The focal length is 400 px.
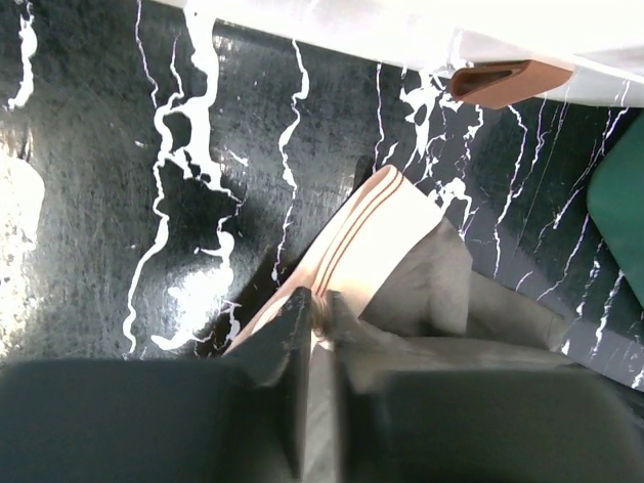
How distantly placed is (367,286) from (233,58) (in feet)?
0.369

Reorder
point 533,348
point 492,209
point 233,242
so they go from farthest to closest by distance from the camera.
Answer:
point 533,348 → point 492,209 → point 233,242

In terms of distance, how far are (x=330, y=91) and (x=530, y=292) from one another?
191mm

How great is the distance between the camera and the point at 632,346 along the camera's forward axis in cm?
34.6

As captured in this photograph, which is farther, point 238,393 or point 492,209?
point 492,209

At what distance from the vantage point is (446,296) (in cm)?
22.5

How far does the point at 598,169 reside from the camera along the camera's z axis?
0.238m

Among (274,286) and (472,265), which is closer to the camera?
(274,286)

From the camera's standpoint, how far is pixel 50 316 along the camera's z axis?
0.149 m

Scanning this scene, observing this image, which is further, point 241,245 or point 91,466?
point 241,245

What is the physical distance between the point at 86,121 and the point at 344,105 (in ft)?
0.316

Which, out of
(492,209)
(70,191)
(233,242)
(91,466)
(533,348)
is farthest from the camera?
(533,348)

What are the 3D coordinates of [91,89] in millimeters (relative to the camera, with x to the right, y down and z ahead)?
(-76, -50, 131)

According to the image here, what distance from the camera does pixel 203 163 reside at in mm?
153

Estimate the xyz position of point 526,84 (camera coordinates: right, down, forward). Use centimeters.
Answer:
(7.2, -5.5, 13.9)

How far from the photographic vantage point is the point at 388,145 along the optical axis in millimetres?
182

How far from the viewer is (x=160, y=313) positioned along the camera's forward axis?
0.166m

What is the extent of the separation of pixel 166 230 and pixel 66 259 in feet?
0.118

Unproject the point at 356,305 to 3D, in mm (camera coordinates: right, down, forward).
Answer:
(17, 31, 192)

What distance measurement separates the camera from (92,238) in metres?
0.146

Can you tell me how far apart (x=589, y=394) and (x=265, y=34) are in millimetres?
151

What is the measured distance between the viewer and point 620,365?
0.351m

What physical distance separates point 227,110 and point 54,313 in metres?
0.101
